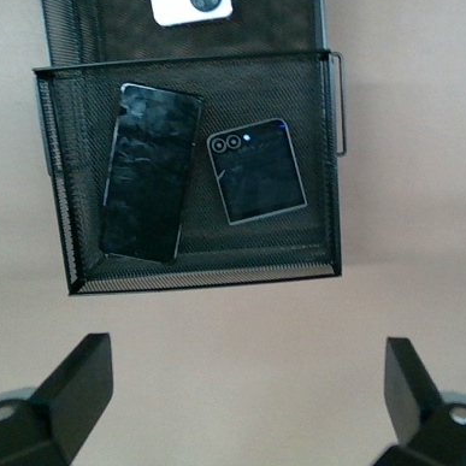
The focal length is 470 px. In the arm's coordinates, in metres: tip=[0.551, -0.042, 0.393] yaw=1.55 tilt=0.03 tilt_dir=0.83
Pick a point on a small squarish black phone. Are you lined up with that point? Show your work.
Small squarish black phone: at (254, 165)
Spot straight below the gripper: (263, 208)
Offset right in the picture ≈ -0.007 m
Offset up in the picture ≈ 0.039 m
Picture right, in the arm's axes = (cos(yaw), sin(yaw)) = (cos(1.55), sin(1.55)) = (0.021, 1.000)
Picture up, in the arm's axes = (-sin(yaw), cos(yaw)) = (-1.000, 0.021)
Move = offset right * picture right + offset up * picture up = -0.007 * (0.021, 1.000) + 0.039 * (-1.000, 0.021) = (-0.039, -0.006) m
Goal = tip + move = (0.551, -0.042) + (-0.039, -0.006) = (0.512, -0.048) m
Length of the move = sqrt((-0.039)^2 + (-0.006)^2) = 0.039 m
Lined up (within 0.02 m)? 0.039 >= 0.02, so no
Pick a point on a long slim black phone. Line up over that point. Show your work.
Long slim black phone: at (155, 128)
Spot straight below the gripper: (263, 208)
Offset right in the picture ≈ -0.092 m
Offset up in the picture ≈ 0.072 m
Picture right, in the arm's axes = (cos(yaw), sin(yaw)) = (cos(1.55), sin(1.55)) = (0.021, 1.000)
Picture up, in the arm's axes = (-sin(yaw), cos(yaw)) = (-1.000, 0.021)
Move = offset right * picture right + offset up * picture up = -0.092 * (0.021, 1.000) + 0.072 * (-1.000, 0.021) = (-0.074, -0.090) m
Goal = tip + move = (0.551, -0.042) + (-0.074, -0.090) = (0.477, -0.132) m
Length of the move = sqrt((-0.074)^2 + (-0.090)^2) = 0.117 m
Lined up before moving (within 0.02 m)? 0.117 >= 0.02, so no
